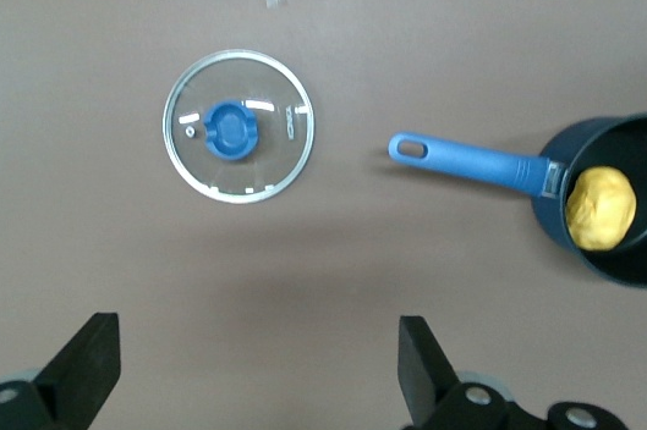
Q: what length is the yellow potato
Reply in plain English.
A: 8.3 centimetres.
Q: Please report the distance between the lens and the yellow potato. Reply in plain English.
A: 45.8 centimetres, roughly.
